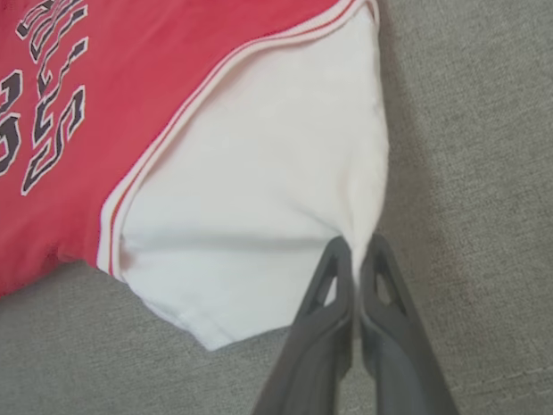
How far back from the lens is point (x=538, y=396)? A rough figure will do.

It's roughly 116 mm from the lens.

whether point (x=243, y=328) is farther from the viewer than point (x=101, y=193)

no

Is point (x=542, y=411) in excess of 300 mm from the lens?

no

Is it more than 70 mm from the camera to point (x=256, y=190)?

yes

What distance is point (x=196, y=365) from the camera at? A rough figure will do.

Point (x=196, y=365) sits about 184 mm away.

